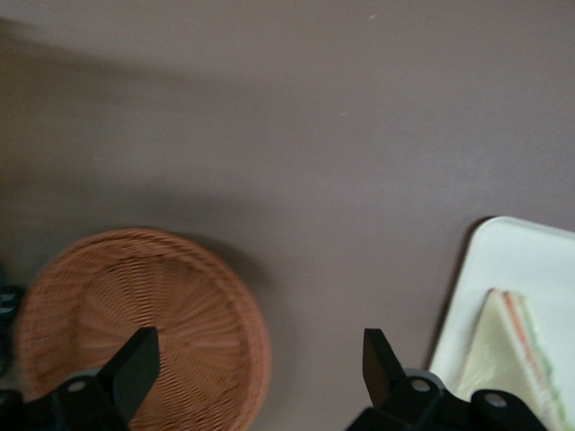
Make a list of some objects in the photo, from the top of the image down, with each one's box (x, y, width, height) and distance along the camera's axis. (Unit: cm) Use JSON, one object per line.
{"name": "white tray", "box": [430, 217, 145, 206], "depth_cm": 41.5}
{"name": "brown wicker basket", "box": [16, 228, 254, 203], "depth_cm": 43.4}
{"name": "wrapped sandwich", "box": [456, 289, 119, 142], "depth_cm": 43.0}

